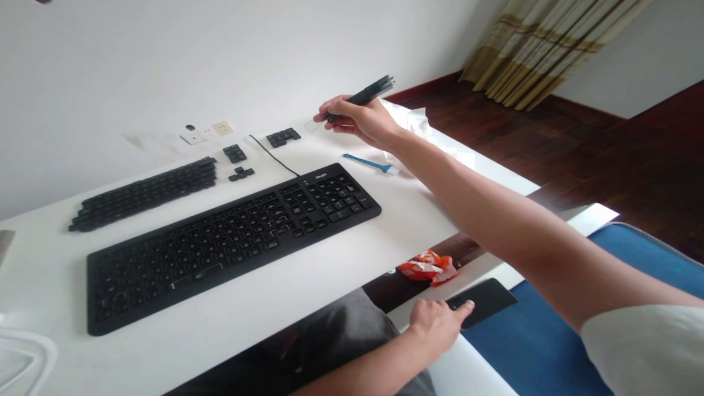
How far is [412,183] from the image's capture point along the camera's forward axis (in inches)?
13.32

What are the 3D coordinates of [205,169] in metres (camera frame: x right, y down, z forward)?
(-0.288, -0.075, 0.344)

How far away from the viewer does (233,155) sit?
0.36 metres

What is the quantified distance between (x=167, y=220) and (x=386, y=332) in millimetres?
481

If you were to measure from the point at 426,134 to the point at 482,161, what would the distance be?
0.12 meters

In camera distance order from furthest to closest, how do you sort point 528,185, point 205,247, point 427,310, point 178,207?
point 427,310, point 528,185, point 178,207, point 205,247

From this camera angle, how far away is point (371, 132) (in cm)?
28.3

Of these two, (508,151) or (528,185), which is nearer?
(528,185)

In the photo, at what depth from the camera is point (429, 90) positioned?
187.5cm

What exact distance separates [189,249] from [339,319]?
1.035 ft

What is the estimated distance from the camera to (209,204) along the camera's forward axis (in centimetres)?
29.2

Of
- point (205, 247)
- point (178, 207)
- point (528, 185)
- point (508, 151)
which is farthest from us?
point (508, 151)

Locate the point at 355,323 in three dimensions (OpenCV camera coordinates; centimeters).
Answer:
(0.5, 31.1, 34.8)

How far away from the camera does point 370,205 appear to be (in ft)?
0.97

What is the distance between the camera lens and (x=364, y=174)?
347 millimetres

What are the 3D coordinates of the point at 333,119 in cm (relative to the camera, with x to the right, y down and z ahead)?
(-3.3, -17.2, 31.6)

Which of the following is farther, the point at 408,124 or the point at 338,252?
the point at 408,124

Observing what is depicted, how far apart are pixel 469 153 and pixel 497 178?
0.08 metres

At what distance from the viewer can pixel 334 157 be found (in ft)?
1.21

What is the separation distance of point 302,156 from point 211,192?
7.47 inches

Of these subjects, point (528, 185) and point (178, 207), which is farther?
point (528, 185)

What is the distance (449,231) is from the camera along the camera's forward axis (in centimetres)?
28.7

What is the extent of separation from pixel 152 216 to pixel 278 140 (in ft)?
0.96
